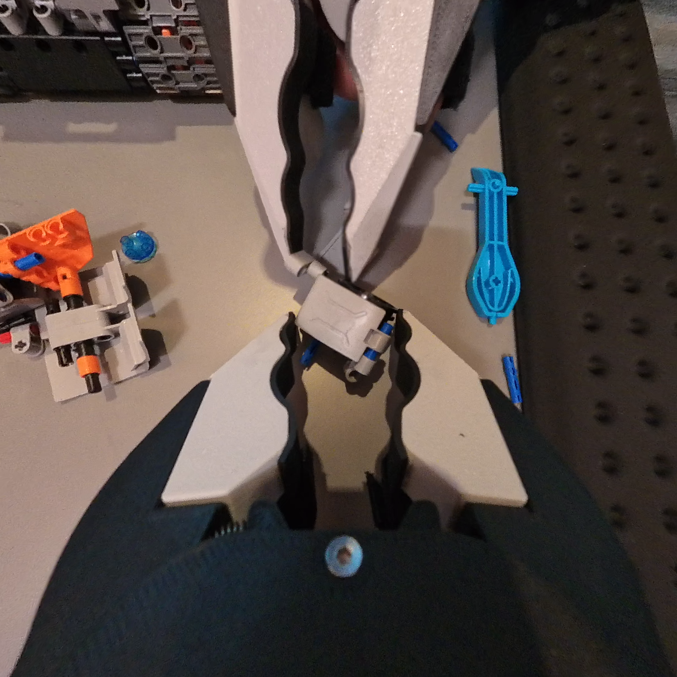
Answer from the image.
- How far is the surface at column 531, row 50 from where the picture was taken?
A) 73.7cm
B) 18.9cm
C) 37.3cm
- B
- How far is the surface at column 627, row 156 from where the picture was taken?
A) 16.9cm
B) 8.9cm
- A
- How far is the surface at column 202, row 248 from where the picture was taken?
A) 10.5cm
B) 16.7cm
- B
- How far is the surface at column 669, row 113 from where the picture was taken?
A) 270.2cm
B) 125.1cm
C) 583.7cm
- B
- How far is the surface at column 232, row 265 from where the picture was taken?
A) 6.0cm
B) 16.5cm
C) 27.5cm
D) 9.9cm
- B
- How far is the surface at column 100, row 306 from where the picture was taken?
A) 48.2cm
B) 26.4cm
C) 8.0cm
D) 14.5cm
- D
